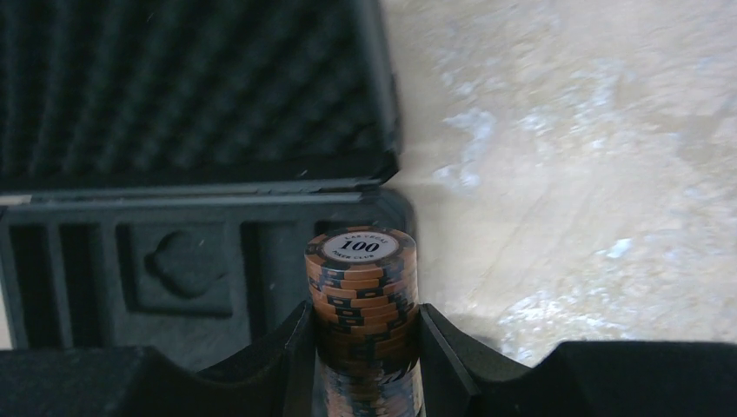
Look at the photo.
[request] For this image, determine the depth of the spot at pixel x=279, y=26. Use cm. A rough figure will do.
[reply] 17 cm
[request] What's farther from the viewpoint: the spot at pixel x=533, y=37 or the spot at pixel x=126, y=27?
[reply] The spot at pixel x=533, y=37
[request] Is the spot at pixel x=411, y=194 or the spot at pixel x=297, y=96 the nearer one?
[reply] The spot at pixel x=297, y=96
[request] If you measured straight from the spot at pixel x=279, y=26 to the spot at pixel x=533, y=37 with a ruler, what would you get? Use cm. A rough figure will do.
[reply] 16 cm
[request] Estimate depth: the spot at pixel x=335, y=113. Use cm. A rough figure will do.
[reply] 20 cm
